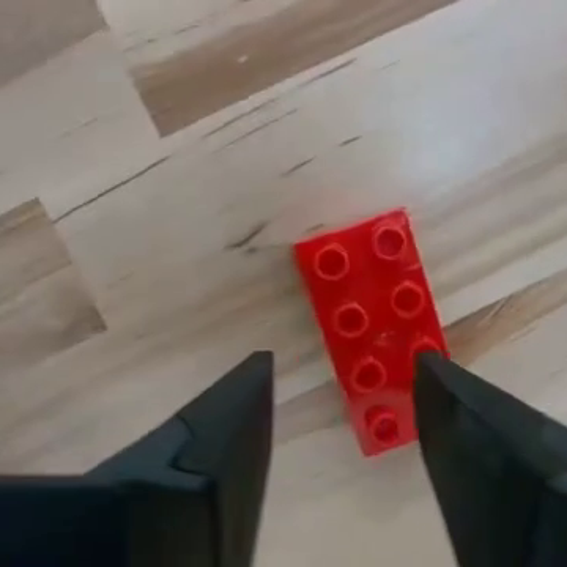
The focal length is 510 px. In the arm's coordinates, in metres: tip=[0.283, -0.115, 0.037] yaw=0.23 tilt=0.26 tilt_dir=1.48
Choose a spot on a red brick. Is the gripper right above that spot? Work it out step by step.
Red brick: at (370, 328)
Spot straight below the gripper: (327, 340)
Error right in the picture: about 0.012 m
Error up in the picture: about 0.004 m
Picture right, in the arm's axes = (cos(yaw), sin(yaw)) = (cos(0.23), sin(0.23)) = (0.974, 0.228)
Picture up, in the arm's axes = (-sin(yaw), cos(yaw)) = (-0.228, 0.974)
Move = error right * picture right + error up * picture up = 0.012 * (0.974, 0.228) + 0.004 * (-0.228, 0.974) = (0.011, 0.007) m
New position = tip + move = (0.283, -0.115) + (0.011, 0.007) = (0.294, -0.108) m
Distance to move = sqrt(0.011^2 + 0.007^2) = 0.013 m
Lined up (within 0.02 m)? 0.013 < 0.02, so yes
